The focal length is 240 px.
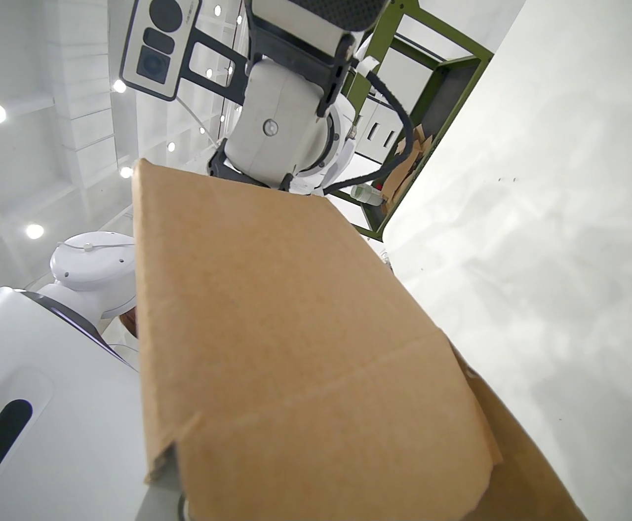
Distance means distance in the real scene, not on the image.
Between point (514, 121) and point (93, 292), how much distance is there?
658mm

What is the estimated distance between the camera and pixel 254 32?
3.67 inches

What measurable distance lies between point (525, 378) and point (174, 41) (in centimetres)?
39.3

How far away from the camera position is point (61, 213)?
3.471 metres

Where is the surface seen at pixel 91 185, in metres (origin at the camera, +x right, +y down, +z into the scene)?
(-3.508, -1.108, 3.710)

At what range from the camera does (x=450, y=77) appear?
823mm

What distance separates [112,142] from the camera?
12.492 feet

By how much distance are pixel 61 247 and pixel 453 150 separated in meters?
0.674

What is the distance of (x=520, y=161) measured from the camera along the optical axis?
274 mm

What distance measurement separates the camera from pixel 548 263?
8.51 inches

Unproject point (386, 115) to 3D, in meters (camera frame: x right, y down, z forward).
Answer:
(0.557, -0.941, 1.565)

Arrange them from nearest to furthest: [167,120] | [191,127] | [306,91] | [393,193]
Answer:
[306,91] → [393,193] → [167,120] → [191,127]

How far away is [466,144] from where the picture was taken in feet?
1.249

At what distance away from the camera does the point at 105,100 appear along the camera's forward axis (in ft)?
11.408

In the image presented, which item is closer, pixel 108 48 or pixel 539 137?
pixel 539 137

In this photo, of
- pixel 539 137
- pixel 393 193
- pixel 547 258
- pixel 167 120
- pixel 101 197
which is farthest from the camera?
pixel 167 120

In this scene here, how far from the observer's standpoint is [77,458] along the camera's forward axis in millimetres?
196

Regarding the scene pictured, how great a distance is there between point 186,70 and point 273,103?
8.4 centimetres

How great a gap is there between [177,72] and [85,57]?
4.891 metres

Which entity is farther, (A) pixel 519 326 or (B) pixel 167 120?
(B) pixel 167 120

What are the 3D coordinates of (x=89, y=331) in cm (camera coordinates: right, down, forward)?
(-28.6, 10.5, 29.9)

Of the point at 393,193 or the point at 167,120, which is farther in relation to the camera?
the point at 167,120

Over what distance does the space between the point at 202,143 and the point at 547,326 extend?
258.23 inches
